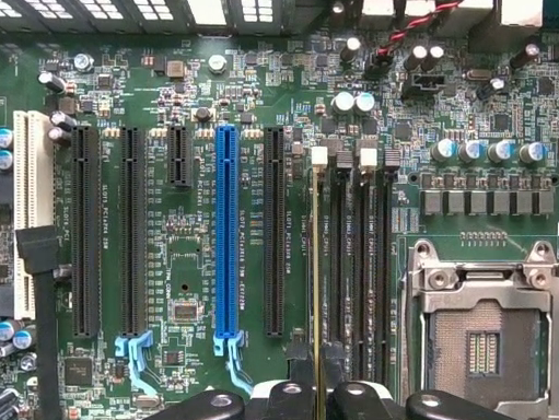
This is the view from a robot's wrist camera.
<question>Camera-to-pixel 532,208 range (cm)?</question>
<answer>About 19.1 centimeters.</answer>
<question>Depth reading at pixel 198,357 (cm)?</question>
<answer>About 19.4 centimeters.</answer>
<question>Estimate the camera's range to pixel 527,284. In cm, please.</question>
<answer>About 19.2 centimeters.</answer>
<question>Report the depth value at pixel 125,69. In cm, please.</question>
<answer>About 19.5 centimeters.</answer>
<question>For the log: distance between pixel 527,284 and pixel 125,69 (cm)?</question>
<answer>About 20.7 centimeters.</answer>
